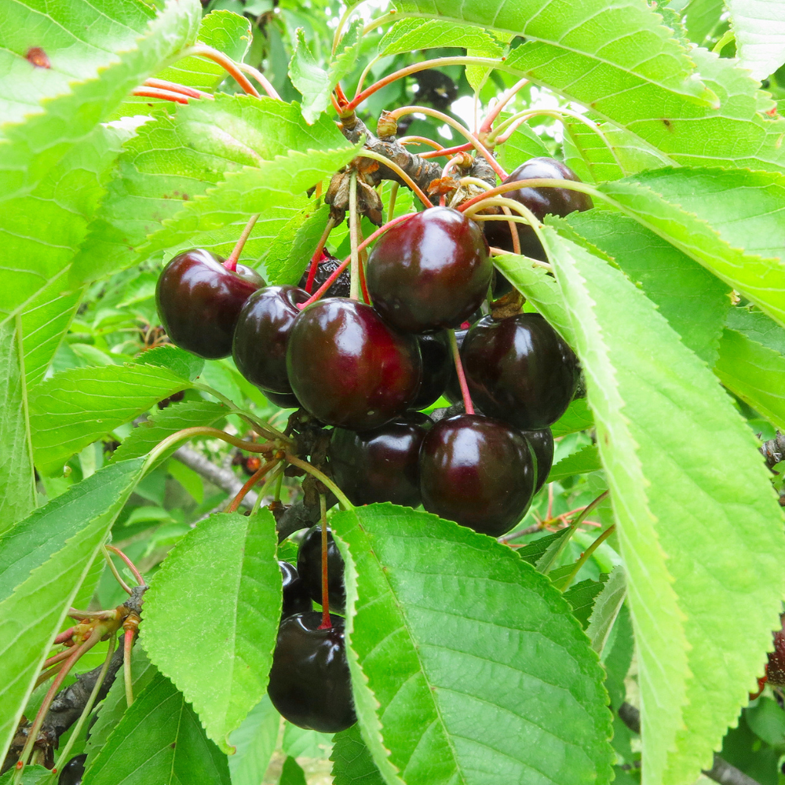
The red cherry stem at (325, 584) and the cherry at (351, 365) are 51 mm apart.
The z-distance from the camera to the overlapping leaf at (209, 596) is 192 mm.
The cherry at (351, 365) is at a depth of 191 mm.
